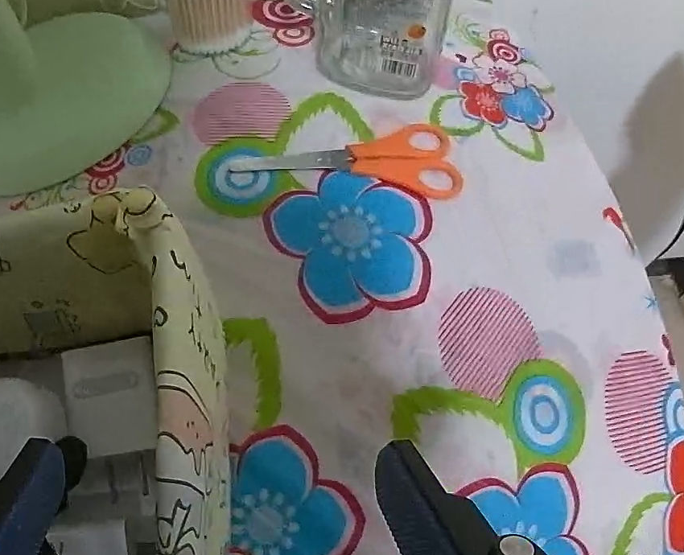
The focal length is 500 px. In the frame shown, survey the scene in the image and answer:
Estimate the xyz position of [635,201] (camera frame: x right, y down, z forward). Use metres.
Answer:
(0.522, -0.138, 0.751)

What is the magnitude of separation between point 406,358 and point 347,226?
7.3cm

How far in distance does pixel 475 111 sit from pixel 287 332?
0.192 m

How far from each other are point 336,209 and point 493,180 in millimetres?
96

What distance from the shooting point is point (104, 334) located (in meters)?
0.179

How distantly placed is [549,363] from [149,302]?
0.185 m

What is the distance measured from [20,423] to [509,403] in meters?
0.206

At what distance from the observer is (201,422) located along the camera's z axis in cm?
11.8

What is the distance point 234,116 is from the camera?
28.1 centimetres

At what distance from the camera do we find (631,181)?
69.7 cm

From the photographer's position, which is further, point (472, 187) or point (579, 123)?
point (579, 123)

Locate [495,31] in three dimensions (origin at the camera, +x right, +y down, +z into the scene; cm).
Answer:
(13.3, -19.4, 35.1)

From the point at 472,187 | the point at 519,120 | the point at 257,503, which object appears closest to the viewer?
the point at 257,503

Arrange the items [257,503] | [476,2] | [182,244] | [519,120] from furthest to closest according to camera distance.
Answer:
[476,2], [519,120], [257,503], [182,244]

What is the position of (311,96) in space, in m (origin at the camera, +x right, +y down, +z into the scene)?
(-0.015, -0.112, 0.294)

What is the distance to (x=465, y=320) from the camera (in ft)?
0.762

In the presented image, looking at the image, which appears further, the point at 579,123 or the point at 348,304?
the point at 579,123

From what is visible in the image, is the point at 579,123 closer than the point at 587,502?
No

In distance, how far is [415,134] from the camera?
285 mm

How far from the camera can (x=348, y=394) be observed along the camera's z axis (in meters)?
0.211

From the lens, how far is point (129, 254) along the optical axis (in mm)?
140

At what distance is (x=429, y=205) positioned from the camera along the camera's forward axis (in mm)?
261

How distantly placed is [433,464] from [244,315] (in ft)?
0.354
